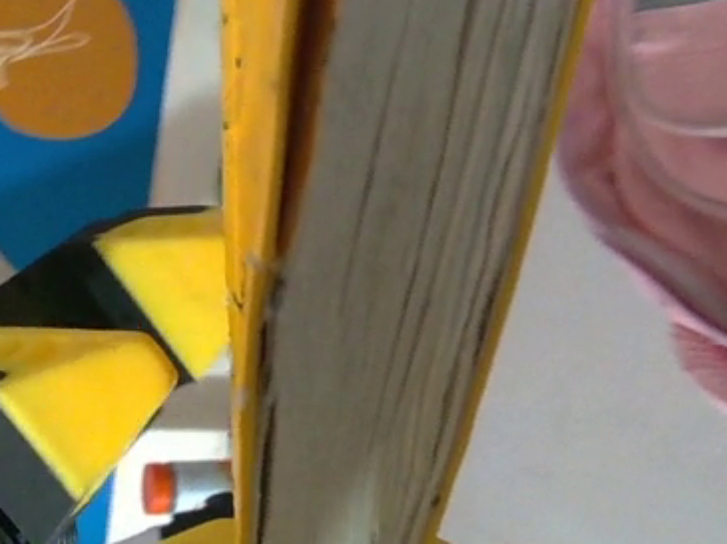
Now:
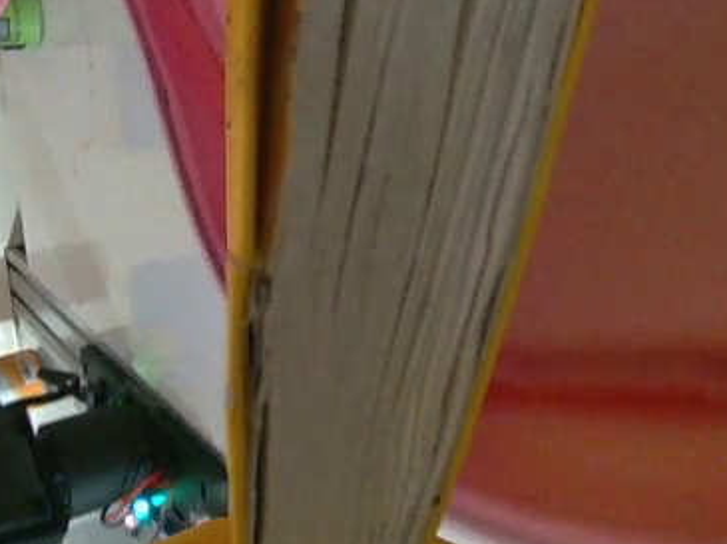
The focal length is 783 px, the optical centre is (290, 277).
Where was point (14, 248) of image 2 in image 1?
hidden
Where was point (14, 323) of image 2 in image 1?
[228, 434]
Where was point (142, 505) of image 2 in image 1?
out of view
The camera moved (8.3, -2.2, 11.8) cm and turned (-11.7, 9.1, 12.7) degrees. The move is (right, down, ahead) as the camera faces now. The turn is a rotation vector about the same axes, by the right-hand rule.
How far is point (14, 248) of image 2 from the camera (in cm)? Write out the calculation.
Match in image 1: hidden, so can't triangulate
Estimated depth ≈ 73.6 cm
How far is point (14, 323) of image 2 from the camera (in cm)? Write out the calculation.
Match in image 1: (228, 434)
Lens distortion: small
Without the rotation = (228, 434) rotated by (11.7, -9.1, -12.7) degrees = (122, 298)
Disparity in x = 122 - 14 = 108 px
Pixels from centre = 122 - 290 = -168 px
Depth = (focal length × move right - pixels from centre × move ahead) / disparity = (783 × 8.3 - (-168) × 11.8) / 108 = (6498.9 - (-1982.4)) / 108 = 8481.3 / 108 = 78.5 cm
